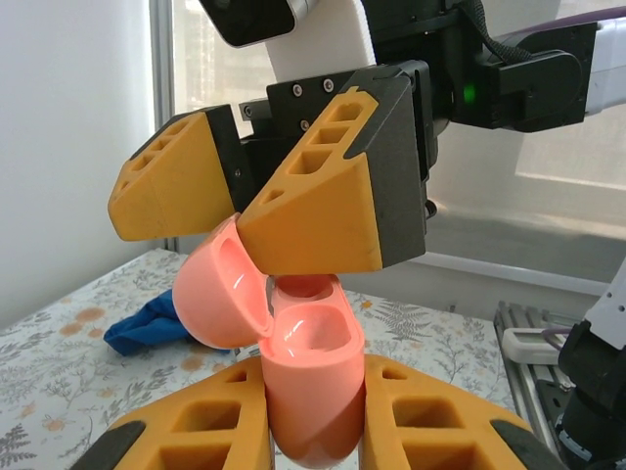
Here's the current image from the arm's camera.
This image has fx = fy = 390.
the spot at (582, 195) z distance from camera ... 69.8 cm
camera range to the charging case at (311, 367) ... 6.9 cm
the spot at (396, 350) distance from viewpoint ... 58.5 cm
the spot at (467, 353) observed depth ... 59.0 cm
